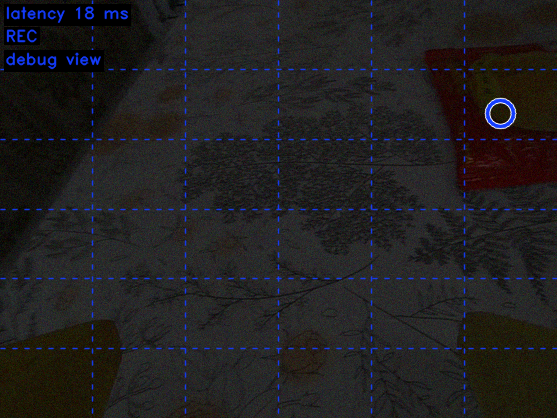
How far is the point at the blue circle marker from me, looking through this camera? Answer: approx. 7 inches
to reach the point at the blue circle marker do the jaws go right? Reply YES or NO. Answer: YES
